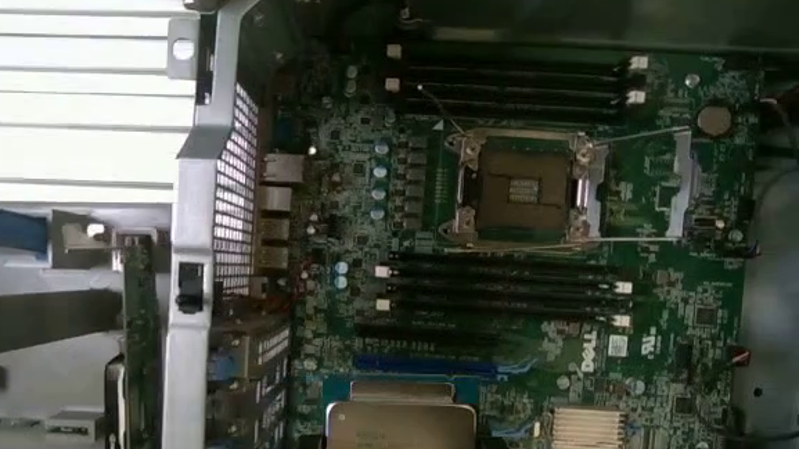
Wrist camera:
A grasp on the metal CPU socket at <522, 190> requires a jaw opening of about 6 cm.
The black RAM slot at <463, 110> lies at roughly 35 cm from the camera.
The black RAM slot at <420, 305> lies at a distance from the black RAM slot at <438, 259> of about 3 cm.
